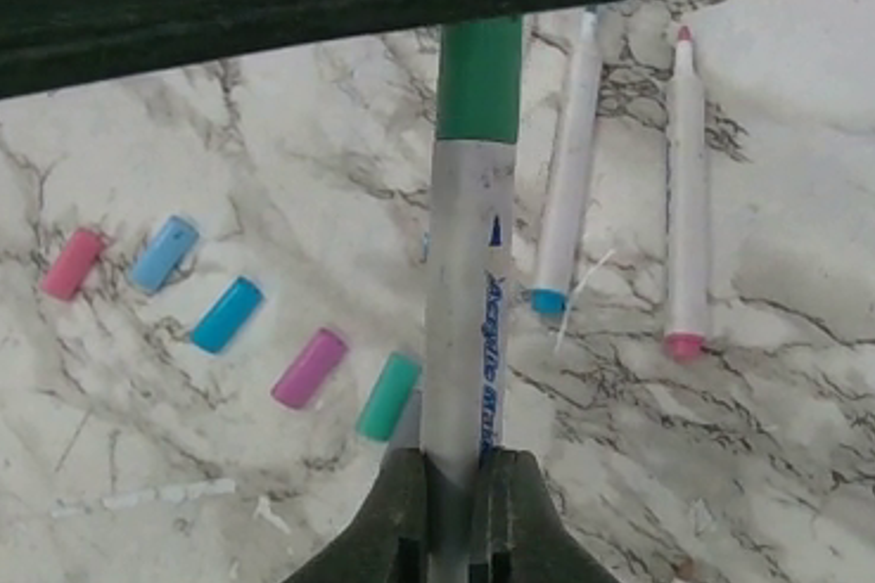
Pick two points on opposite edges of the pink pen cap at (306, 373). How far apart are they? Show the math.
Physical size ≈ 3.2 cm
Edge pixels: (283, 404), (336, 335)
Apparent size = √((336 - 283)² + (404 - 335)²) = 87 px
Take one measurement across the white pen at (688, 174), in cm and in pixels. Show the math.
Physical size ≈ 11.0 cm
Edge pixels: (686, 361), (691, 36)
Apparent size = √((691 - 686)² + (361 - 36)²) = 325 px
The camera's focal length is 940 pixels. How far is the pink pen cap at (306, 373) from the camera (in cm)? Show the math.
Distance = focal length × physical size / apparent size = 940 × 3.2 / 87 = 34.6 cm
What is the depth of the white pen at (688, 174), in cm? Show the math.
Distance = focal length × physical size / apparent size = 940 × 11.0 / 325 = 31.8 cm
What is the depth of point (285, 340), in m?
0.354
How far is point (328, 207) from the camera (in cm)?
35.5
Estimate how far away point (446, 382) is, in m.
0.141
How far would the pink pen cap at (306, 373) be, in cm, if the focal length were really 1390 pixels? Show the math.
Distance = focal length × physical size / apparent size = 1390 × 3.2 / 87 = 51.1 cm
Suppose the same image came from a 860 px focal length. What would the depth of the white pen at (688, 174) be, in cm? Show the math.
Distance = focal length × physical size / apparent size = 860 × 11.0 / 325 = 29.1 cm
